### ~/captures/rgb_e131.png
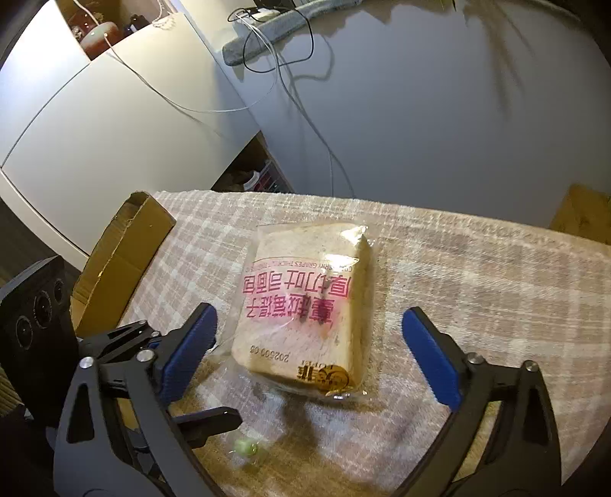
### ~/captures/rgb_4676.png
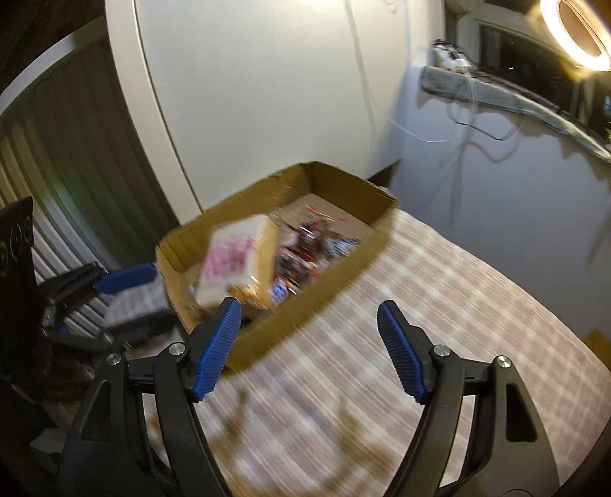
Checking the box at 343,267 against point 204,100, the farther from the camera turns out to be point 204,100.
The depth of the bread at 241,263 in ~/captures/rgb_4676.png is 21.0cm.
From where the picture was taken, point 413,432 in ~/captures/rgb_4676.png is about 14.1cm away.
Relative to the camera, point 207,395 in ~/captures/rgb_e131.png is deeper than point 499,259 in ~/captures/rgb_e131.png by 3.1cm.
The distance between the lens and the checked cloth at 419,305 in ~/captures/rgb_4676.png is 23.0cm.
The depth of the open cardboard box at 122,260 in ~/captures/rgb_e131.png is 25.9cm.
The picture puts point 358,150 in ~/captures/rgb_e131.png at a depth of 62.3cm.
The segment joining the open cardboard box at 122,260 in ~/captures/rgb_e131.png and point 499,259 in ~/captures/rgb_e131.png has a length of 41.7cm.
